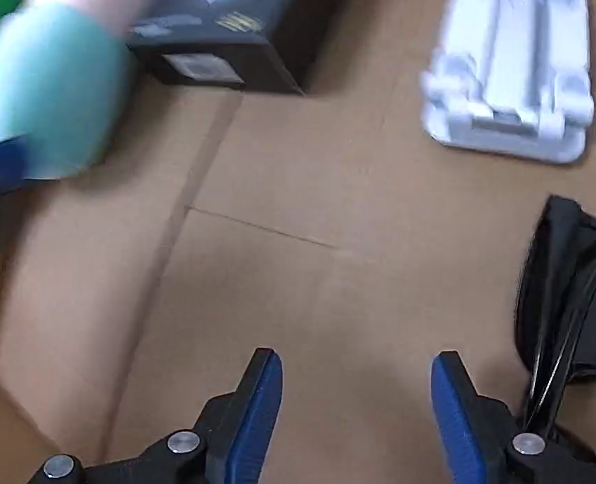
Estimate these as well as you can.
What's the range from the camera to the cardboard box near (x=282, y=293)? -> 18.3 cm.
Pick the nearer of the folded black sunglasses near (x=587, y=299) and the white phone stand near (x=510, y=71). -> The folded black sunglasses.
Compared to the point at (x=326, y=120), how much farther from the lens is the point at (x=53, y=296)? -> 5.3 cm.
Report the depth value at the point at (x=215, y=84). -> 23.0 cm.
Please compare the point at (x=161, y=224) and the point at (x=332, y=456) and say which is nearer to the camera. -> The point at (x=332, y=456).
